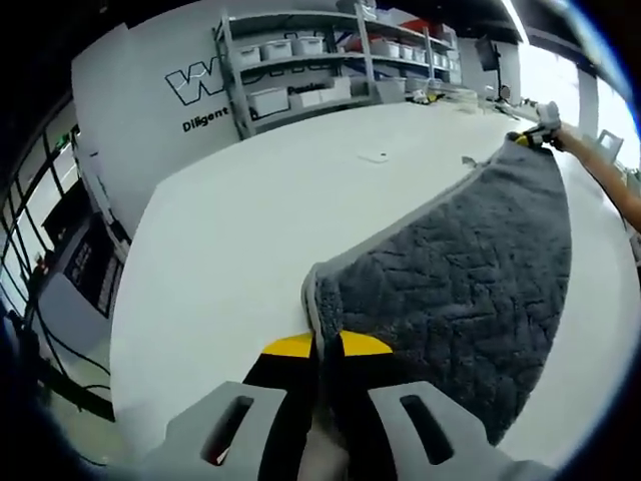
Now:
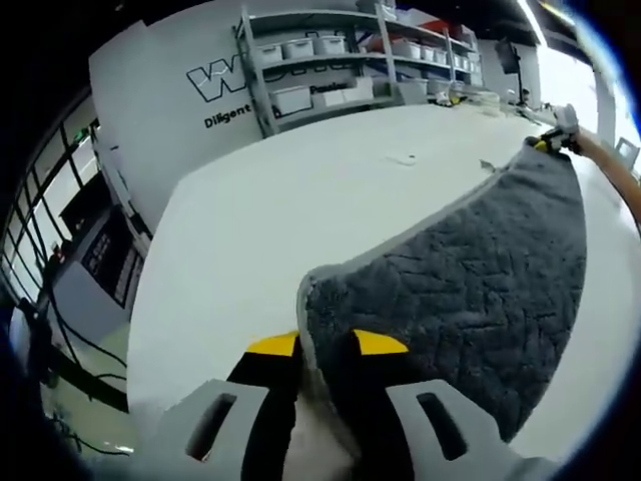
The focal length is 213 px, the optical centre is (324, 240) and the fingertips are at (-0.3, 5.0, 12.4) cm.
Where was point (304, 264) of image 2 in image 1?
[291, 264]
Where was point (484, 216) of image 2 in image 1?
[466, 211]
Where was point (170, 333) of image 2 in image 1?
[154, 338]
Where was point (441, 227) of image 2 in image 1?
[424, 223]
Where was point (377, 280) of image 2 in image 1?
[362, 278]
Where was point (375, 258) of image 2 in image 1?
[359, 255]
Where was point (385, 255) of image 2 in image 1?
[369, 252]
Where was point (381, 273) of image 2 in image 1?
[366, 270]
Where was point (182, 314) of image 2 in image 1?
[164, 318]
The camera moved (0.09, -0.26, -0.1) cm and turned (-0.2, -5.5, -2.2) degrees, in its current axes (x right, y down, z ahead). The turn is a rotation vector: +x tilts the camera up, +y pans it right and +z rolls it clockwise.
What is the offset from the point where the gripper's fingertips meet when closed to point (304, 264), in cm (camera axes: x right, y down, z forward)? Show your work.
Match in image 1: (291, 264)
Lens distortion: small
Corrected for the turn = (291, 264) rotated by (0.2, 5.5, 2.2) degrees = (311, 262)
Parallax in x = 311 - 304 = 7 px, too small to triangulate
Depth by eye: about 18.4 cm
Right of the camera = (x - centre x) * depth / focal length = (304 - 324) * 18.4 / 213 = -1.7 cm
Down from the camera = (y - centre y) * depth / focal length = (264 - 240) * 18.4 / 213 = 2.1 cm
Offset = (right, down, depth) - fingertips = (-1.7, 2.1, 18.4) - (-0.3, 5.0, 12.4) = (-1.4, -2.9, 6.0) cm
Is that point where the fingertips would close? no
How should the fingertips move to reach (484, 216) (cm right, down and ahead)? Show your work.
Match in image 1: (466, 211)
Lens distortion: too large to triangulate
Depth by eye: about 17.7 cm
Right of the camera: about 16.8 cm
Down from the camera: about -2.5 cm
Offset = (right, down, depth) - fingertips = (16.8, -2.5, 17.7) - (-0.3, 5.0, 12.4) = (17.1, -7.5, 5.3) cm
Is that point where the fingertips would close? no
